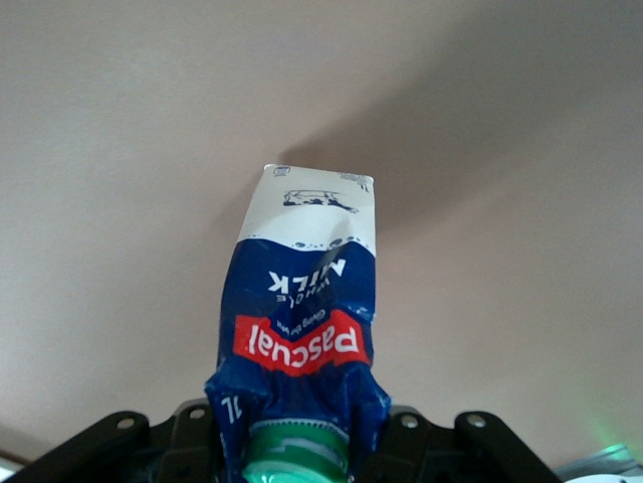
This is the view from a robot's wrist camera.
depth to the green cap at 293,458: 10.0 cm
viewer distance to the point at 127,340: 37.1 cm
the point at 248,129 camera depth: 27.1 cm
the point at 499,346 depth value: 39.9 cm
